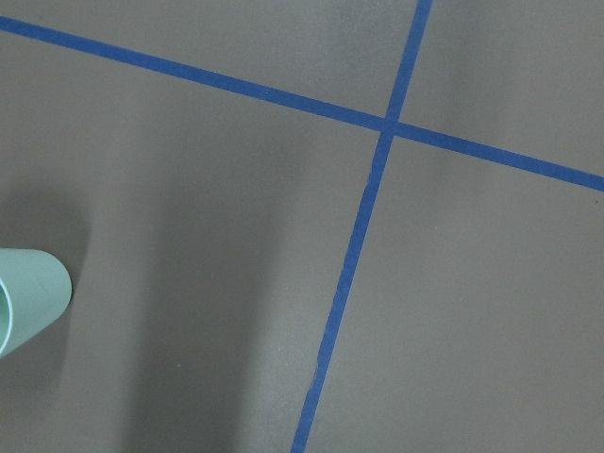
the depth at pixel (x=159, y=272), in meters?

0.329m

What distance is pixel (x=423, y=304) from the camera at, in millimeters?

328mm

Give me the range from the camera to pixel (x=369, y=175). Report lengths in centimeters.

32.4cm

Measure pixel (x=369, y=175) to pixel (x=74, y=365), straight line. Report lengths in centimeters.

26.8cm

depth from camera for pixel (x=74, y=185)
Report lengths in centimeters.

32.7cm

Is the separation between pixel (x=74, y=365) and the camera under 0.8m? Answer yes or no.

Yes

